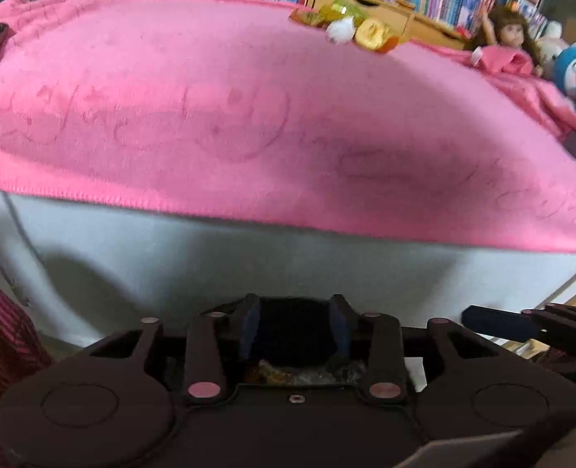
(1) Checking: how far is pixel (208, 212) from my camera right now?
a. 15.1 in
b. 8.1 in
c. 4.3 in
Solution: b. 8.1 in
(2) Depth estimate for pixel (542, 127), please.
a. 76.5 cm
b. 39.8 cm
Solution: b. 39.8 cm
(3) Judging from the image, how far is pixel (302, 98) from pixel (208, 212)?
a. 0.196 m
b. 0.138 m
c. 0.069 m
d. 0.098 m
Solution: d. 0.098 m
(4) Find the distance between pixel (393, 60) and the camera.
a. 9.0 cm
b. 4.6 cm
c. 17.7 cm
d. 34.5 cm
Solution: d. 34.5 cm
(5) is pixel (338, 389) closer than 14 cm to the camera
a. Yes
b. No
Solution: a. Yes
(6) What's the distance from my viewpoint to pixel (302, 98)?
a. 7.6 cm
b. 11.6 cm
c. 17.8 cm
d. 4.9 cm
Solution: c. 17.8 cm
